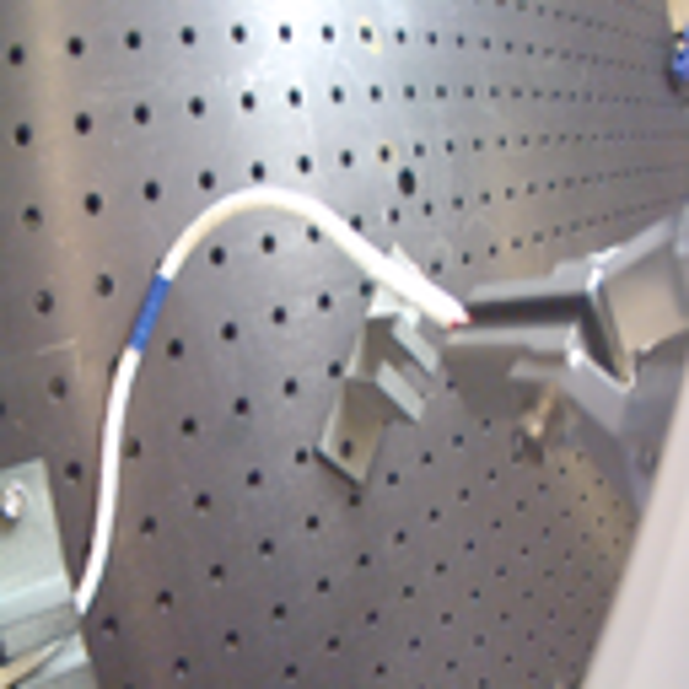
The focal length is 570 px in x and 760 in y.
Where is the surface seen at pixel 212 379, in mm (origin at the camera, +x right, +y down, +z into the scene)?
(-57, 10, 232)

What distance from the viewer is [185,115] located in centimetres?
22.5

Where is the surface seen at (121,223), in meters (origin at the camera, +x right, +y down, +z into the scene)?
(-0.090, -0.037, 0.209)

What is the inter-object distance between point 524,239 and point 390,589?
0.615 feet

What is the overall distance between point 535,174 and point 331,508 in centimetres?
22.1

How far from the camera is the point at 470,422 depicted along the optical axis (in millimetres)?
322

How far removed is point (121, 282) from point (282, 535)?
0.360ft

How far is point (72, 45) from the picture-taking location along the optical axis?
213 mm

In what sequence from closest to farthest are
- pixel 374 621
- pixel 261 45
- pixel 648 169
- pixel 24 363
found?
pixel 24 363
pixel 261 45
pixel 374 621
pixel 648 169

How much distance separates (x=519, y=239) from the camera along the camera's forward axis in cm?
35.1

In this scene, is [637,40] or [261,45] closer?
[261,45]

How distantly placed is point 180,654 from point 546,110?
0.34 meters

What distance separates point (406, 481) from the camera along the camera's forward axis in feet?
0.96

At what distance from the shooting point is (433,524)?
30.4cm

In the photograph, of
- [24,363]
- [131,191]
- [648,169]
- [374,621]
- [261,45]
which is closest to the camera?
[24,363]

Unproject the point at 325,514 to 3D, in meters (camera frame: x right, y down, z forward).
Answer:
(-0.011, 0.059, 0.264)

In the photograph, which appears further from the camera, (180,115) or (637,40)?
(637,40)

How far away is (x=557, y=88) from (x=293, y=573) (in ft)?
1.03

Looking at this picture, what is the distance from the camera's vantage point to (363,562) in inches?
11.48

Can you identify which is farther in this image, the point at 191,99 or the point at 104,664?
the point at 191,99

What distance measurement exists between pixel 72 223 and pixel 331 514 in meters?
0.15

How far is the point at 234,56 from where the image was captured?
237 millimetres

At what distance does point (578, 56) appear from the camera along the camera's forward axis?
1.337 ft
